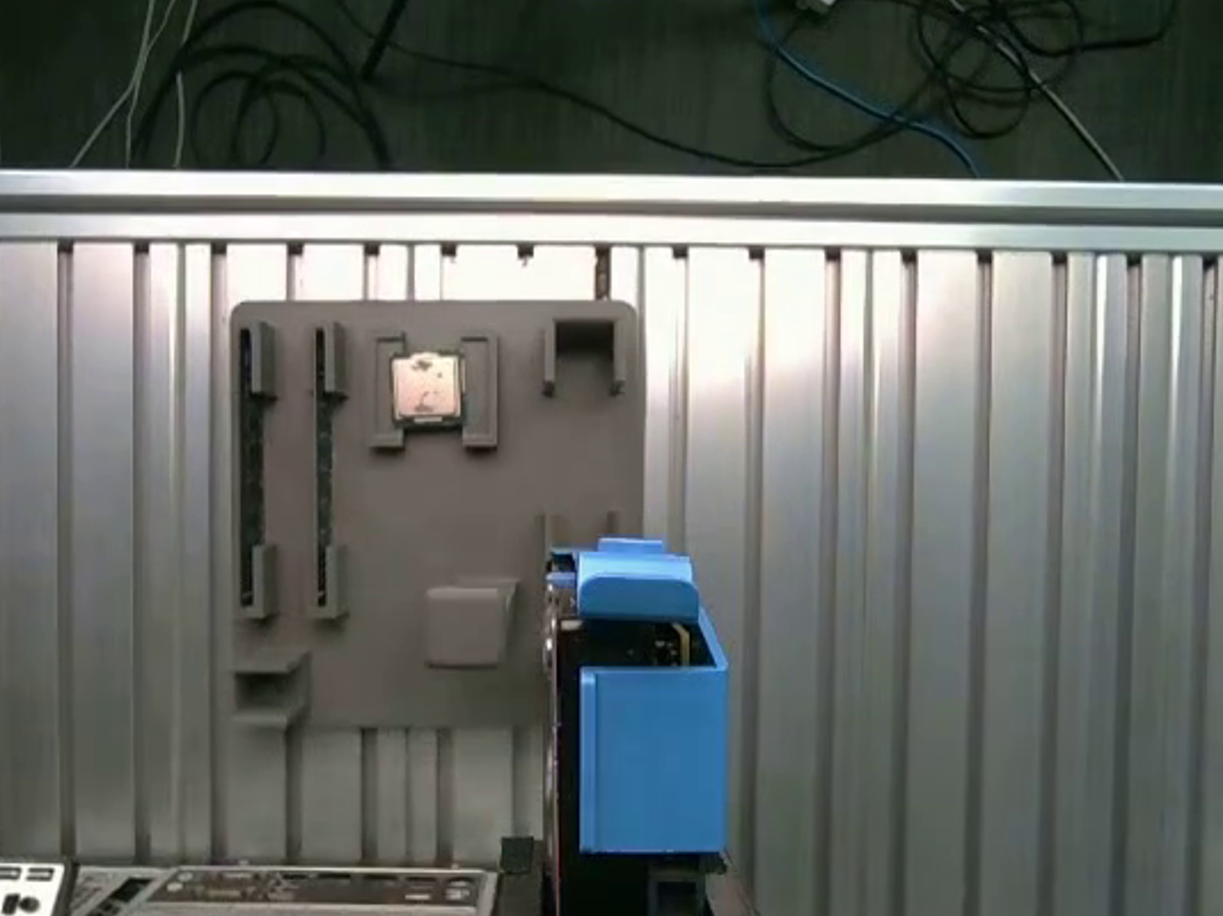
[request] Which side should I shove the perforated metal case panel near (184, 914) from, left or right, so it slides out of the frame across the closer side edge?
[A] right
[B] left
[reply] A
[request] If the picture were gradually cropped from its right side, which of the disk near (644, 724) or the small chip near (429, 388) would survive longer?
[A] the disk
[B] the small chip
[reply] B
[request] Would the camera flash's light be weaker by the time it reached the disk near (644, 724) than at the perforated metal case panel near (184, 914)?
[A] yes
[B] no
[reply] B
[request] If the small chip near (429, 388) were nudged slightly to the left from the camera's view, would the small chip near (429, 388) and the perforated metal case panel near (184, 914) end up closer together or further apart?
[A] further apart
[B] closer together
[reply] B
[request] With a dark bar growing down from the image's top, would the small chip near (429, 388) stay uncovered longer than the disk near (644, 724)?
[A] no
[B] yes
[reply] A
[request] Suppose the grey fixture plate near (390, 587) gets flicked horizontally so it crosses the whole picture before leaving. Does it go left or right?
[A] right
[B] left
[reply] A
